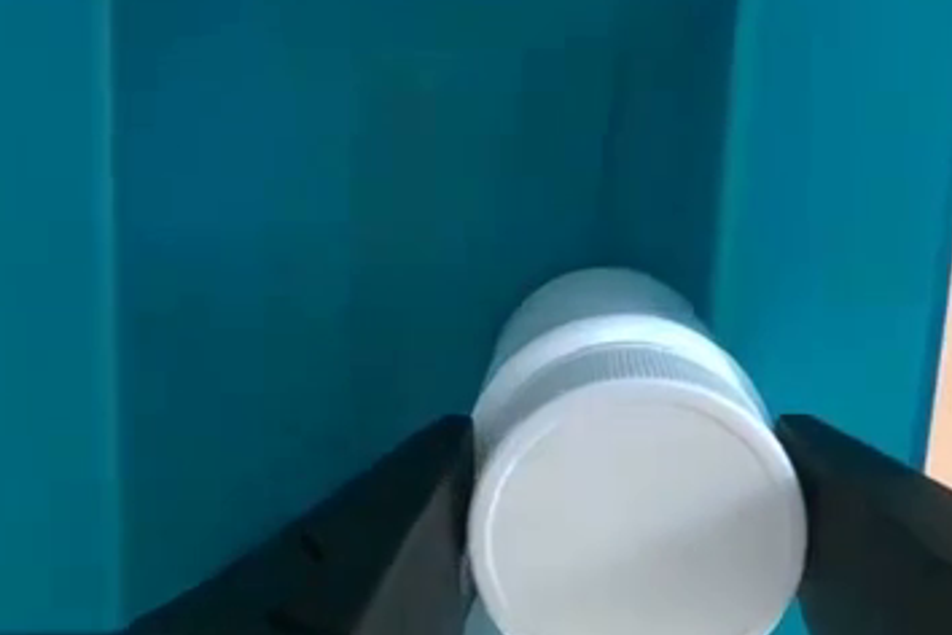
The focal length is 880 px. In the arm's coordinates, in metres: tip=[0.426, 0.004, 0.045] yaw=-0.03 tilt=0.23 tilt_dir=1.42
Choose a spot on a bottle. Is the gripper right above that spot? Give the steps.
Bottle: pixel (636, 509)
Going straight down, the gripper lands at: (644, 464)
Gap right in the picture ≈ -0.003 m
Gap up in the picture ≈ 0.000 m
Picture right, in the arm's axes = (cos(yaw), sin(yaw)) = (cos(-0.03), sin(-0.03)) = (1.000, -0.030)
Picture up, in the arm's axes = (-sin(yaw), cos(yaw)) = (0.030, 1.000)
Move = gap right × picture right + gap up × picture up = -0.003 × (1.000, -0.030) + 0.000 × (0.030, 1.000) = (-0.003, 0.000) m
Goal = tip + move = (0.426, 0.004) + (-0.003, 0.000) = (0.423, 0.004) m
Distance to move = √((-0.003)² + 0.000²) = 0.003 m
Lined up (within 0.02 m)? 0.003 < 0.02, so yes
